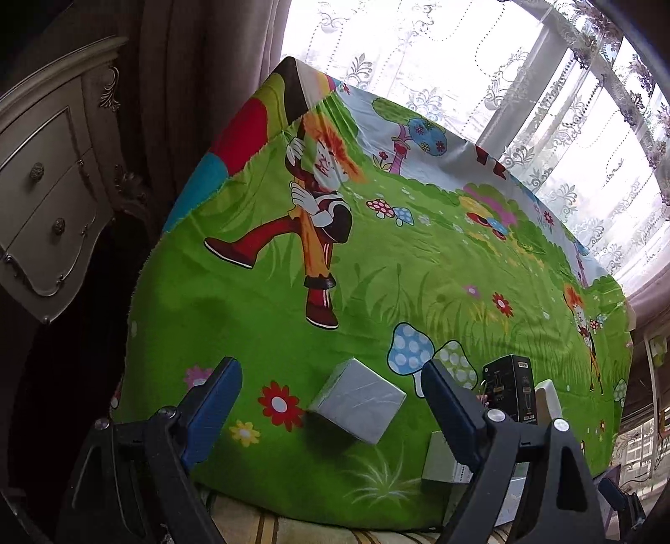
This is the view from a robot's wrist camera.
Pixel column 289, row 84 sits 0.20m from the camera.
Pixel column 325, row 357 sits 0.18m from the camera.
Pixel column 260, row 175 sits 0.20m from the camera.
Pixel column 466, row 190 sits 0.44m from the camera.
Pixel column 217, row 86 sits 0.31m from the camera.
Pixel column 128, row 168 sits 0.36m from the camera.
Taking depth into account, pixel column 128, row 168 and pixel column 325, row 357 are 0.53m apart.
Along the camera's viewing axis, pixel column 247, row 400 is 0.13m out.
